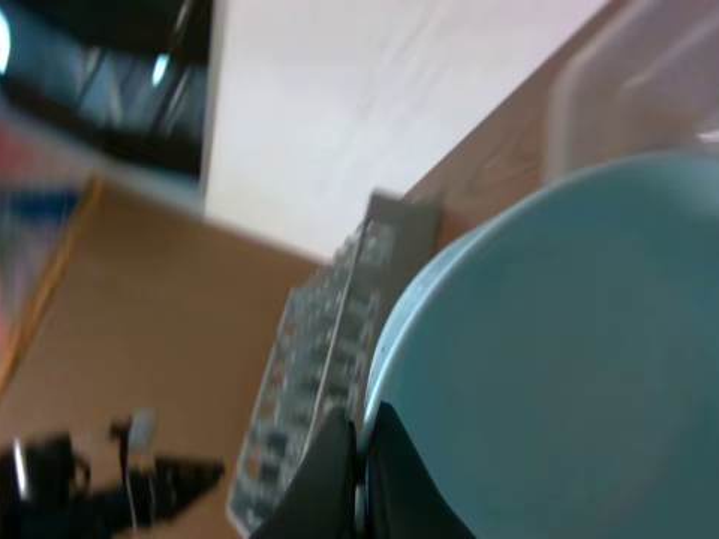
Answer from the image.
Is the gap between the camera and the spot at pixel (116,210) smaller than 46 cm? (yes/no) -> No
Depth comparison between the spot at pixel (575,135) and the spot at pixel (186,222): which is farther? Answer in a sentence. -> Seen from the camera, of the spot at pixel (575,135) and the spot at pixel (186,222) the further one is the spot at pixel (186,222).
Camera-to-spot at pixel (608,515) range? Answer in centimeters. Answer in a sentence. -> The spot at pixel (608,515) appears at a camera distance of 13.5 cm.
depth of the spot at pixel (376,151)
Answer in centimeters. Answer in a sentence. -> In camera coordinates, the spot at pixel (376,151) has a depth of 76.2 cm.
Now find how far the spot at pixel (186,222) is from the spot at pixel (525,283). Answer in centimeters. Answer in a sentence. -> A straight line from the spot at pixel (525,283) to the spot at pixel (186,222) would be 110.2 cm long.
